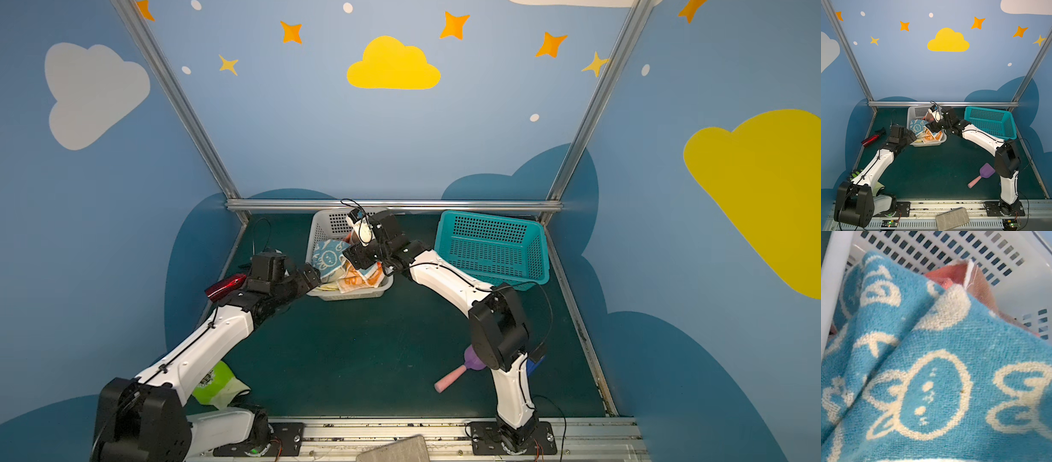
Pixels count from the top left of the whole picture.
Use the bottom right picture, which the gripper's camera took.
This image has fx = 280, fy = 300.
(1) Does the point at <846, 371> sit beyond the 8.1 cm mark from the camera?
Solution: yes
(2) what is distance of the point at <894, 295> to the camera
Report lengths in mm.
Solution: 174 mm
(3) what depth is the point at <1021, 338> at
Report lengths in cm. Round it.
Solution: 19 cm
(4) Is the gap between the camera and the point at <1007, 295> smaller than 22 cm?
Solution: no
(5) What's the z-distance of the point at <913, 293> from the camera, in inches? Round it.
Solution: 7 in
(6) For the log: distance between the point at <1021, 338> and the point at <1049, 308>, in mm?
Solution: 185 mm
